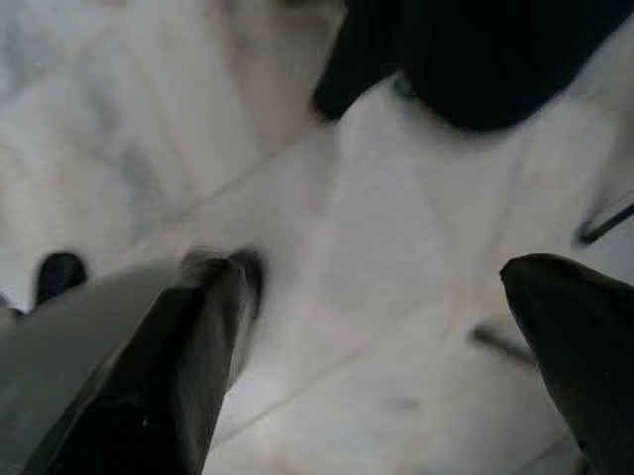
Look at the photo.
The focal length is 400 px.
Measure the straight-line distance from the point at <391, 253> to the point at <417, 400>. (in inches) Answer: 9.9 inches
Can you tell how far the point at <417, 400> is from the camera, in inches? Answer: 25.9 inches
please estimate depth for the point at <391, 253>
(in inches) Answer: 25.1 inches
Find the distance between the point at <118, 142> and the camera. (in inches) Answer: 23.9 inches
Distance of the point at <233, 234> relative to the point at <118, 142>, in inches? Answer: 8.7 inches
How far does the camera sit from the point at <233, 234>, in inches? Answer: 24.5 inches
